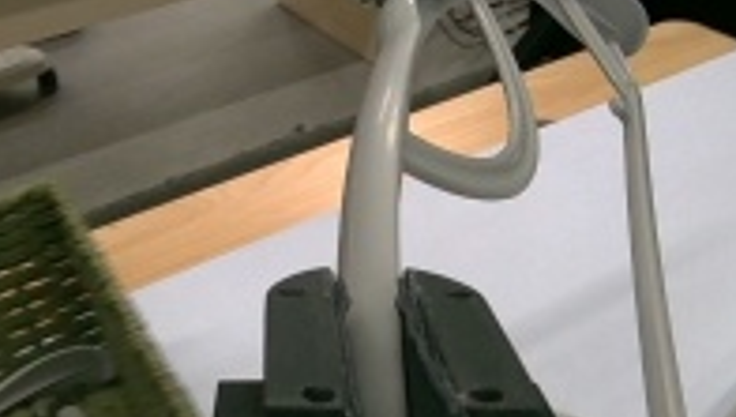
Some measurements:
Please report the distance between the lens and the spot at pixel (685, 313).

Approx. 45.6 cm.

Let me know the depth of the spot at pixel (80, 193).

Approx. 159.2 cm.

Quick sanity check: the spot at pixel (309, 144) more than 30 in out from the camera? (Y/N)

Y.

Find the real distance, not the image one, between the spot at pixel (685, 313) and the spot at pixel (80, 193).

Approx. 136.1 cm.

